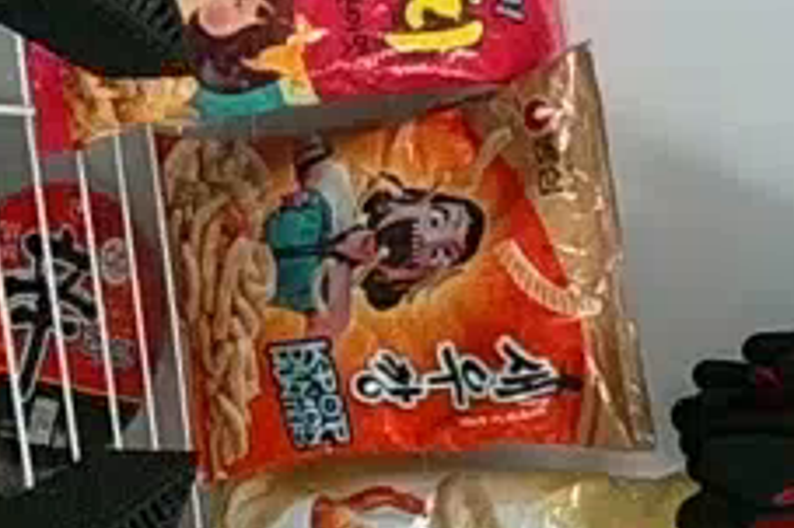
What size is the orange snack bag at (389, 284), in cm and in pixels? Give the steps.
Actual span ≈ 20.5 cm
Edges: (183, 318), (618, 247)
Span in pixels = √((618 − 183)² + (318 − 247)²) = 441 px
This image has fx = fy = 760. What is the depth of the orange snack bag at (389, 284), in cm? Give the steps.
Depth = focal length × actual span / span in pixels = 760 × 20.5 / 441 = 35.3 cm
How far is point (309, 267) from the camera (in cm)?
33.2
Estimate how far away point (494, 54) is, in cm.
32.7
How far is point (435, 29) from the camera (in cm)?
31.4
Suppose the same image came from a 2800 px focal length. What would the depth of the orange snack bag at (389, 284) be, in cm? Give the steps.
Depth = focal length × actual span / span in pixels = 2800 × 20.5 / 441 = 130.2 cm
